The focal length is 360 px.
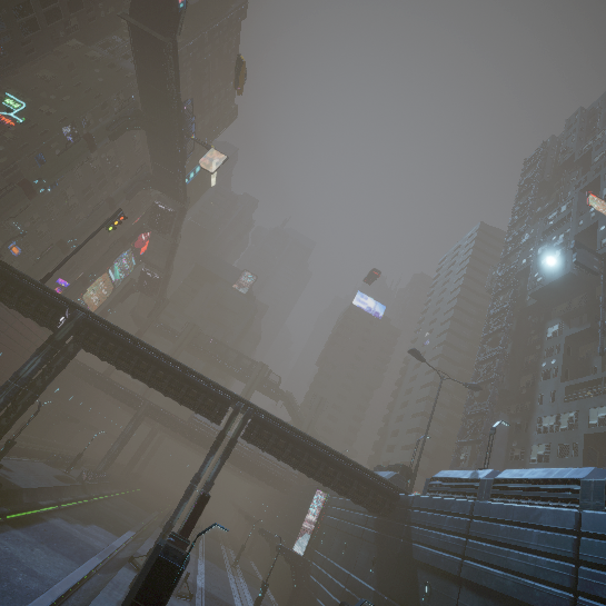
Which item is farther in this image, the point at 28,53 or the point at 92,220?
the point at 92,220

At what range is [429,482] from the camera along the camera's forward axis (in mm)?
23749

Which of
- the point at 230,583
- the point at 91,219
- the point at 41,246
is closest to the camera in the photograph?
the point at 230,583

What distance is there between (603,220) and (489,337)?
61.5 ft

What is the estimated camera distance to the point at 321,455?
82.3 feet

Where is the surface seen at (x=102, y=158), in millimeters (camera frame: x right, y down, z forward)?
(-30530, -21968, 54916)

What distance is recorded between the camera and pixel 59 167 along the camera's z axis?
131 feet

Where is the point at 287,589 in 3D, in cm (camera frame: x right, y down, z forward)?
(-159, 2935, 3572)

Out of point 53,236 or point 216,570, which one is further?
point 53,236

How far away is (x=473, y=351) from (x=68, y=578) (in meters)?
67.6

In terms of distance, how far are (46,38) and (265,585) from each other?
56.7 m

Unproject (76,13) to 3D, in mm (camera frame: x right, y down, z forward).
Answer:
(-24023, -30559, 38474)

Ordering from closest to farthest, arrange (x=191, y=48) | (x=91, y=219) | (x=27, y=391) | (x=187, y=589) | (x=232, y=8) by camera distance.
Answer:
1. (x=187, y=589)
2. (x=27, y=391)
3. (x=91, y=219)
4. (x=191, y=48)
5. (x=232, y=8)

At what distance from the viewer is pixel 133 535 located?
3360 cm

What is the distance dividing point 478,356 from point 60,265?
49.6 m

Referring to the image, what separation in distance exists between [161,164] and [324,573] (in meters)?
52.6

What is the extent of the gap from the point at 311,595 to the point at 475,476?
64.9 feet

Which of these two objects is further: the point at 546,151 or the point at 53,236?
the point at 546,151

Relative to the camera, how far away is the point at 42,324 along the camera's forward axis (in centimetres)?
2565

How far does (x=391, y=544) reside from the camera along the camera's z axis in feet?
75.6

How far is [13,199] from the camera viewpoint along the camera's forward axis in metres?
36.3

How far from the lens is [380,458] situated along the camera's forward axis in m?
66.3

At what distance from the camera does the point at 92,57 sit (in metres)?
50.1
